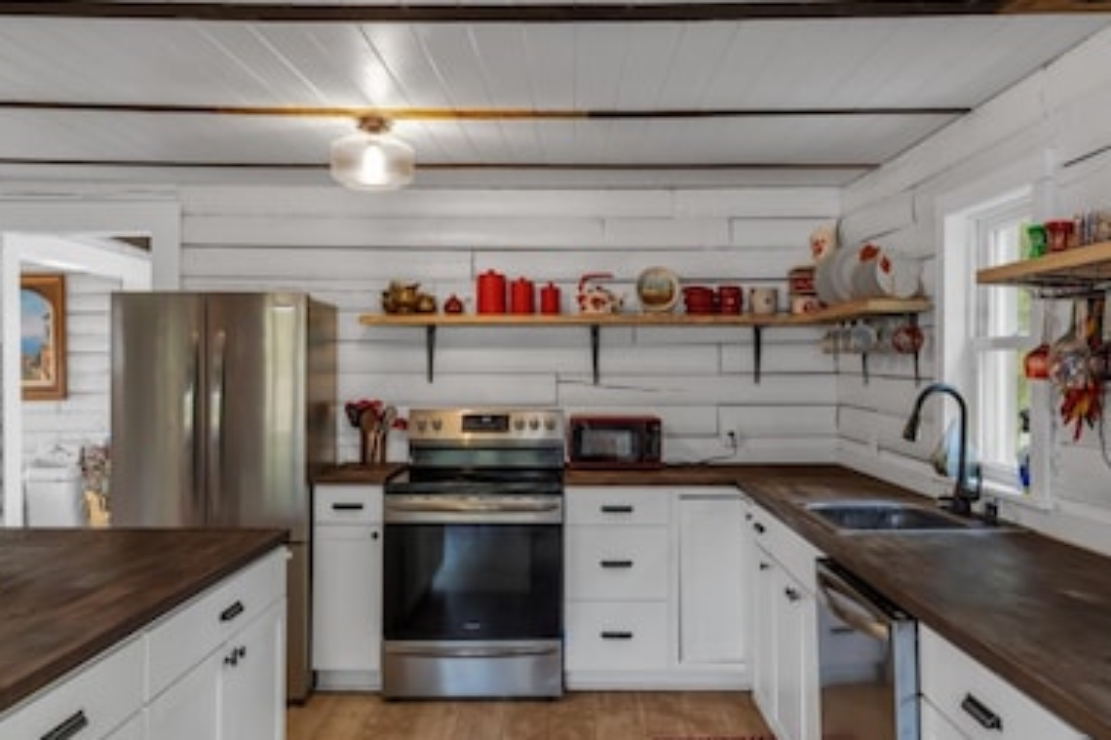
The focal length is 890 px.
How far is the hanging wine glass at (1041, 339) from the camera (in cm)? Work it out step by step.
Edges: (1038, 302), (1036, 380)
Actual span ≈ 20.9 cm
Span in pixels = √((1038 - 1036)² + (380 - 302)²) = 78 px
Depth = focal length · actual span / span in pixels = 890 · 20.9 / 78 = 238.5 cm
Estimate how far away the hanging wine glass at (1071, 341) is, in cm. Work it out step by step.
Edges: (1074, 300), (1074, 389)
Actual span ≈ 21.8 cm
Span in pixels = 389 - 300 = 89 px
Depth = focal length · actual span / span in pixels = 890 · 21.8 / 89 = 218.0 cm
